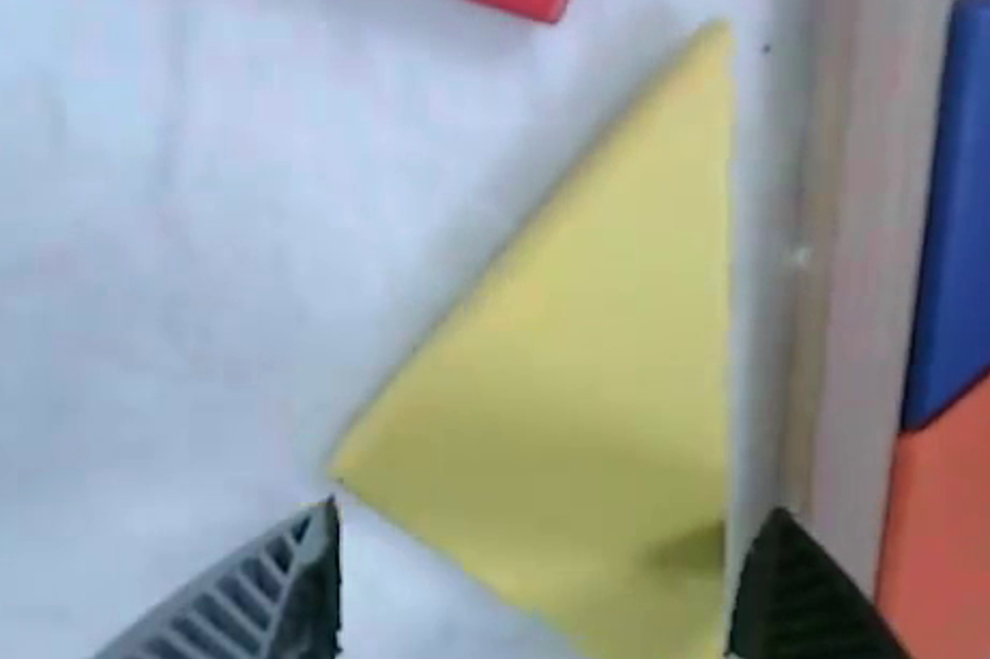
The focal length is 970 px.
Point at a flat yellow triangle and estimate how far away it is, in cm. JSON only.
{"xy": [591, 428], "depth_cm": 12.8}
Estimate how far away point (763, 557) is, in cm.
11.3
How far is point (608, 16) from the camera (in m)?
0.112
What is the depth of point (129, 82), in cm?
11.5
